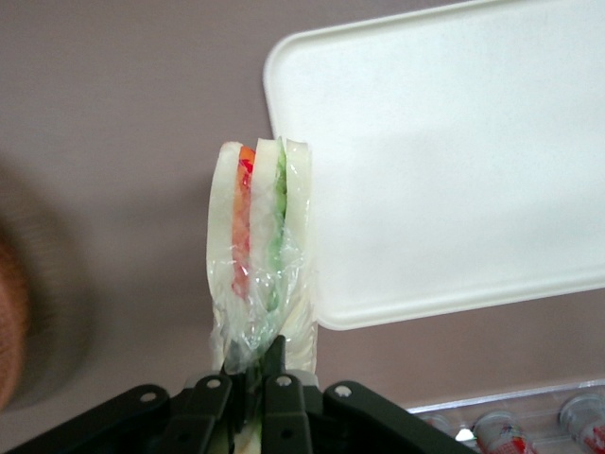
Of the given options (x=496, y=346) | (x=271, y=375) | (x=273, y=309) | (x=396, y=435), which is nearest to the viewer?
(x=396, y=435)

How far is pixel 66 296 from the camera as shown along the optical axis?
359mm

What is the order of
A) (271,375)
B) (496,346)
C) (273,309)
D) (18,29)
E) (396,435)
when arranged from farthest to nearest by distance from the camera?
1. (496,346)
2. (18,29)
3. (273,309)
4. (271,375)
5. (396,435)

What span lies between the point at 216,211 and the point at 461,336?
325mm

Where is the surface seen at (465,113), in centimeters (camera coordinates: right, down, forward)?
(13.8, -10.1, 31.4)

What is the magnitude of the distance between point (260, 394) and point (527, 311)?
345 mm

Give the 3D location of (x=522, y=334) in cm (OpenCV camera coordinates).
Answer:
(22.6, 10.7, 38.0)

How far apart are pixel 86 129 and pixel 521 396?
1.687ft

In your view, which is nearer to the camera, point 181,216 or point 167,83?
point 167,83

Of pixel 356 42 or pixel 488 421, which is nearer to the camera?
pixel 356 42

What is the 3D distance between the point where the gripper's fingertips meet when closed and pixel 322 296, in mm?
199

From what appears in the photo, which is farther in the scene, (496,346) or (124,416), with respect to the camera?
(496,346)

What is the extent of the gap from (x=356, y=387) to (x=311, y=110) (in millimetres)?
251

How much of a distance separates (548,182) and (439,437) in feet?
1.055

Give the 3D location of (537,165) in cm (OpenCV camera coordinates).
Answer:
(20.9, -6.0, 32.7)

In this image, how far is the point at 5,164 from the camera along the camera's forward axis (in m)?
0.322

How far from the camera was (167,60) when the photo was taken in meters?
0.300

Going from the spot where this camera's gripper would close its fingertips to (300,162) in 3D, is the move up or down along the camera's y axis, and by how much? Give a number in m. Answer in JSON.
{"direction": "up", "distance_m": 0.085}

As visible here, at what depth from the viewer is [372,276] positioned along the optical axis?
1.170 ft

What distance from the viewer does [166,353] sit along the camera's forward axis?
0.381 metres

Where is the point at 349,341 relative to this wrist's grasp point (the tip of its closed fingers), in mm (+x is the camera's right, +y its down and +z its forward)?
(58, 62, 216)

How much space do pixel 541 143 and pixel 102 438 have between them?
1.215ft

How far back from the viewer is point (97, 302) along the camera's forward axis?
0.362m

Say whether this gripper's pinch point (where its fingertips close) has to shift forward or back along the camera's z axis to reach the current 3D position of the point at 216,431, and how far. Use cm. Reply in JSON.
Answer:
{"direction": "back", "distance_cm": 6.6}

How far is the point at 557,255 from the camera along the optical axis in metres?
0.353

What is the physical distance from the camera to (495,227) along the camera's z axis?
34.4 cm

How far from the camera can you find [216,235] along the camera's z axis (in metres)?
0.148
